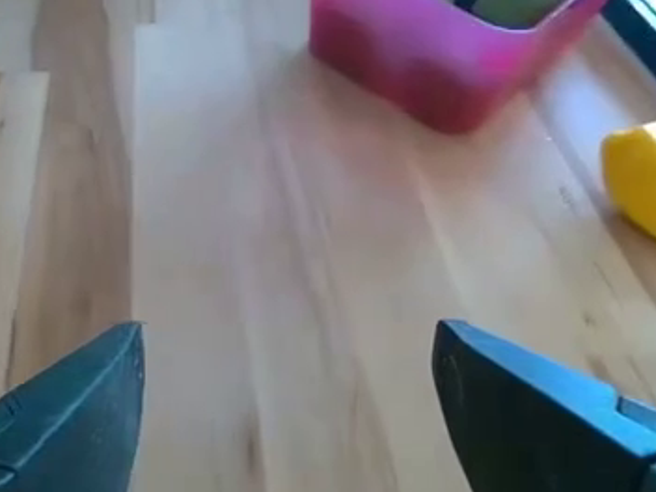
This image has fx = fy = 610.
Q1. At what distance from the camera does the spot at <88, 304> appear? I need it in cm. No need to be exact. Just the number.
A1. 22

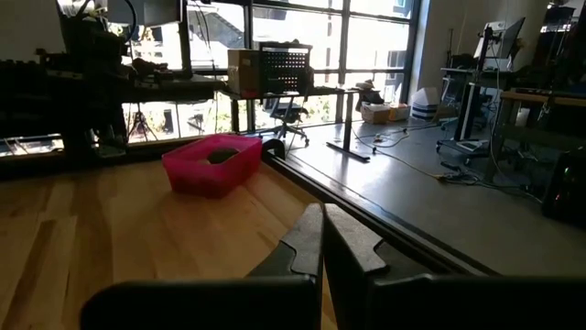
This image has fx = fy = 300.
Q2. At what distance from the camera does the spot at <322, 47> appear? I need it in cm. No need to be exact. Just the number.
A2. 451

